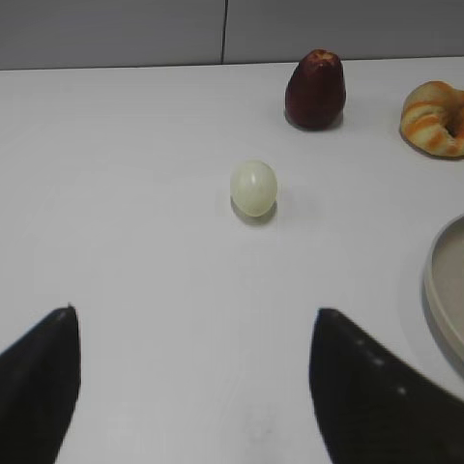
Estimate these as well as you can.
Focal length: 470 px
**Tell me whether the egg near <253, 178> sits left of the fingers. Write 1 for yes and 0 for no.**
0

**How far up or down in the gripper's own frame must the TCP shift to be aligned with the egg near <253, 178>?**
54 mm down

